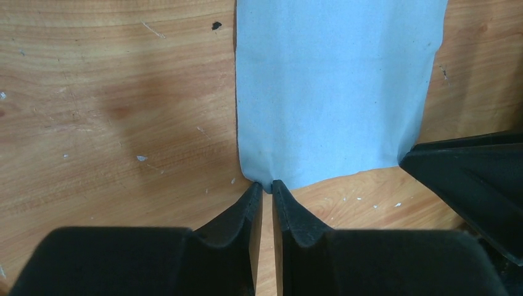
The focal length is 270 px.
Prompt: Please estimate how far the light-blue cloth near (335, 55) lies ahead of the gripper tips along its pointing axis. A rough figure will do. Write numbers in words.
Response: five centimetres

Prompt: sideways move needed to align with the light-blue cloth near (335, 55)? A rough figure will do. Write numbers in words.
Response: four centimetres to the right

